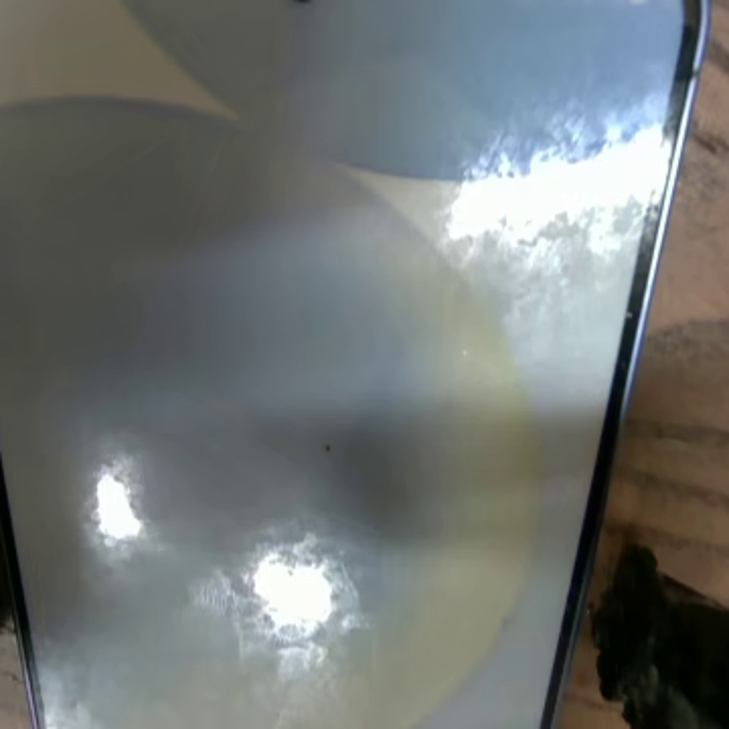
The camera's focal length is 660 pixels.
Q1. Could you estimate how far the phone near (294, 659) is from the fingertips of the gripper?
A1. 8 millimetres

